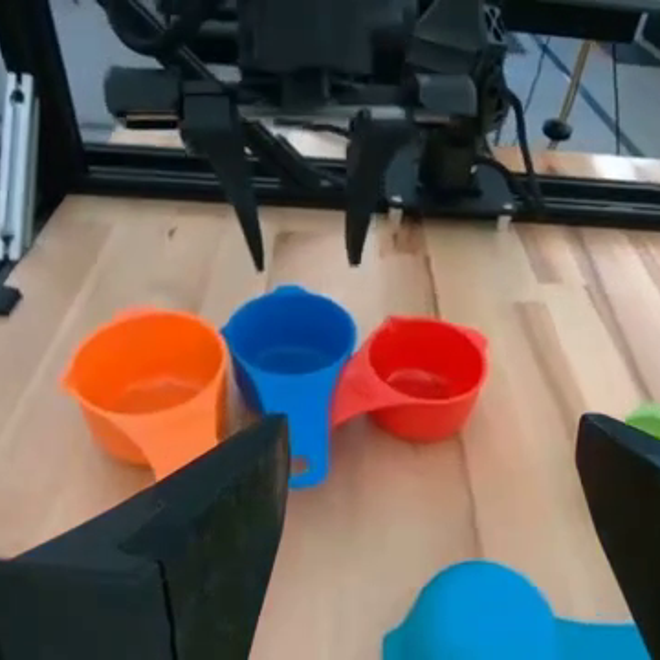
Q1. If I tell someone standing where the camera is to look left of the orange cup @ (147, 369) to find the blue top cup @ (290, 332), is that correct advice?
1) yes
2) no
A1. 2

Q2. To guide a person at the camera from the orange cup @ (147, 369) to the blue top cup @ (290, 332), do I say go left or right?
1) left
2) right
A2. 2

